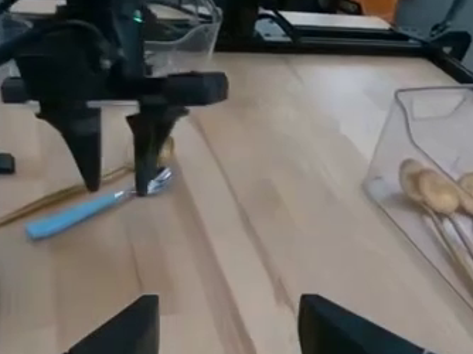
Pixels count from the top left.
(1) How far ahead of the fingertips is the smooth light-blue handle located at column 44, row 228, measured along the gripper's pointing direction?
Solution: Roughly 268 mm.
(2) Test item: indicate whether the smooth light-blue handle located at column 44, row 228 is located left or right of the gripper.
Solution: Left, as far as I can tell.
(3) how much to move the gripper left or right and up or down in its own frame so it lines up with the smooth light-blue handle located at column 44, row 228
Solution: You'd move 129 mm left and 78 mm down.
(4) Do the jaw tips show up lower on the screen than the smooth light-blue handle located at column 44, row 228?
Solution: Yes.
